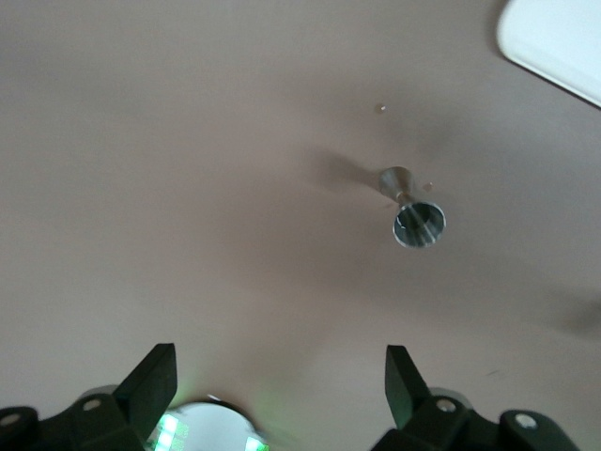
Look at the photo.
<question>Would the spot at pixel (577, 332) be farther from the viewpoint than the jigger @ (412, 209)? Reply YES or NO.</question>
<answer>YES</answer>
<question>How far back from the lens is the tray @ (554, 42)?</question>
<answer>363 millimetres</answer>
<question>Is the spot at pixel (35, 390) further back in the scene than the spot at pixel (277, 49)? Reply YES or NO.</question>
<answer>YES</answer>
<question>Please tell me the depth of the spot at pixel (296, 151) as seen from the camera.</question>
<answer>424 millimetres</answer>
<question>Tell me the distance from the viewpoint to the spot at pixel (294, 253).</question>
<answer>490 millimetres</answer>
<question>depth of the spot at pixel (283, 169)</question>
<answer>435 millimetres</answer>
<question>In the actual world, the jigger @ (412, 209) is how far from the tray @ (554, 42)?</question>
<answer>227 millimetres</answer>
<question>Guess how far the spot at pixel (232, 207) is from the lens.</question>
<answer>460 millimetres</answer>
